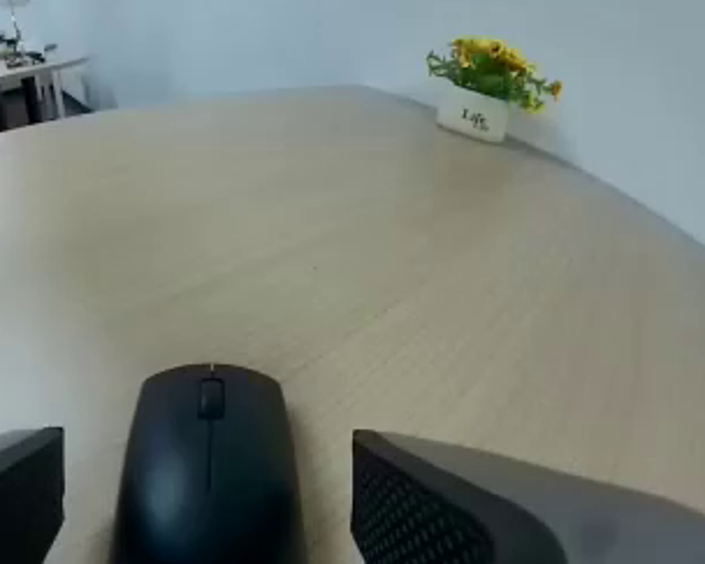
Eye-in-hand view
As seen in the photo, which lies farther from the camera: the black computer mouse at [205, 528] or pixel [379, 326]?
pixel [379, 326]
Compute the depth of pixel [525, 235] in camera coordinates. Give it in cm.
35.1 cm
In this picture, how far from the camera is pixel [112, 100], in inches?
75.9 in
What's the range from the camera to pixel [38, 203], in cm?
20.7 cm
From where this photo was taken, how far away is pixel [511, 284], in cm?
27.3 cm
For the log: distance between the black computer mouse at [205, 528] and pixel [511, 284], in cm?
25.5 cm
